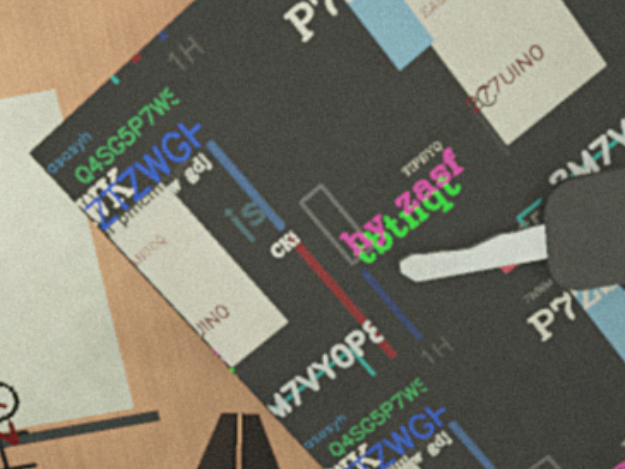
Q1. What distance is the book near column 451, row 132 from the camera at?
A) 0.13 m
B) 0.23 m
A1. A)

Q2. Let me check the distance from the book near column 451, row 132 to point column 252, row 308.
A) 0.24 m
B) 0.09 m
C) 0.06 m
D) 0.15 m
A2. C)

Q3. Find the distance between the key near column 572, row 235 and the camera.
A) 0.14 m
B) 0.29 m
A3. A)

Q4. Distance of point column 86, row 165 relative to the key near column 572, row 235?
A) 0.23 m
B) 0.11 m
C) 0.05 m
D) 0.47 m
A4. B)

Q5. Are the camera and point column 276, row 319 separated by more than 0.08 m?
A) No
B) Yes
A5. B)

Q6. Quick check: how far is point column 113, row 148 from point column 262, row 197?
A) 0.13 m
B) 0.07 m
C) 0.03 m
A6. C)

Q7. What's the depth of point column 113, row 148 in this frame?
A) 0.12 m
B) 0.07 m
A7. A)

